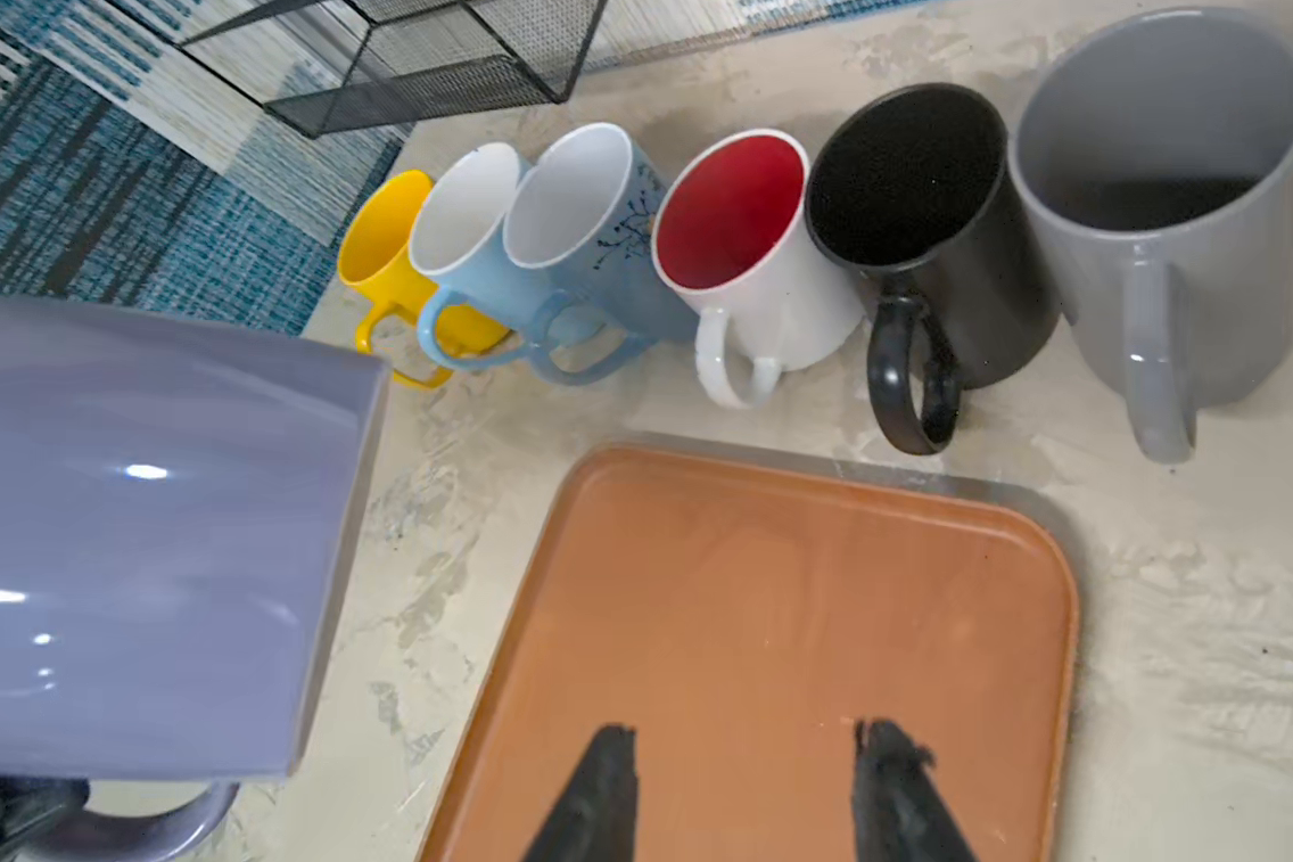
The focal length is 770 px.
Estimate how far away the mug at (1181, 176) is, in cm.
25.7
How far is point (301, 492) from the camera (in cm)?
14.5
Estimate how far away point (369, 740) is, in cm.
42.7
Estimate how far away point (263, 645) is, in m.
0.14
